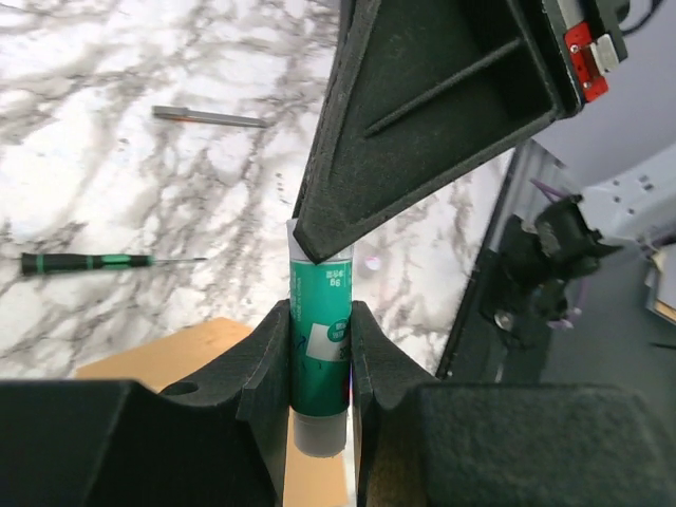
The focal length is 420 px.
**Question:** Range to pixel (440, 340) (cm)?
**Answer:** 48.7cm.

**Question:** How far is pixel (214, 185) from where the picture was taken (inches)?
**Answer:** Roughly 17.8in.

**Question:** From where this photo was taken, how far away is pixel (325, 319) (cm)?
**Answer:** Roughly 12.1cm.

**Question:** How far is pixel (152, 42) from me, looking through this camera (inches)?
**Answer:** Depth: 19.8in.

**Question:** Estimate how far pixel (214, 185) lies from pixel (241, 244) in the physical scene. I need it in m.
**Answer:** Just about 0.076m.

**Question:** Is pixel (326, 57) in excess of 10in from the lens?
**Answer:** Yes

